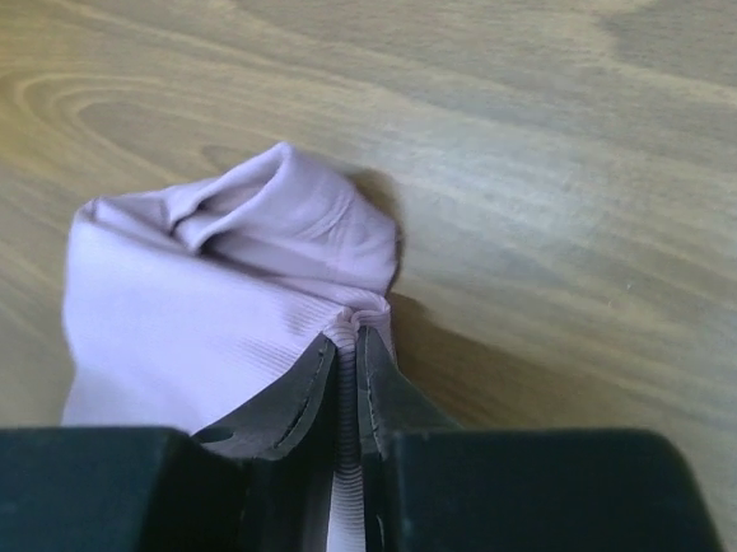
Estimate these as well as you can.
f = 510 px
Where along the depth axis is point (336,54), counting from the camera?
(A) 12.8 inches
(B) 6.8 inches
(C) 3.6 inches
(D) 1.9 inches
B

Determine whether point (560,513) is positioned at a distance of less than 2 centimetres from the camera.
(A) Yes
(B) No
B

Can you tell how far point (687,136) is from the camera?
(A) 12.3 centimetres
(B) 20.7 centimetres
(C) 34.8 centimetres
A

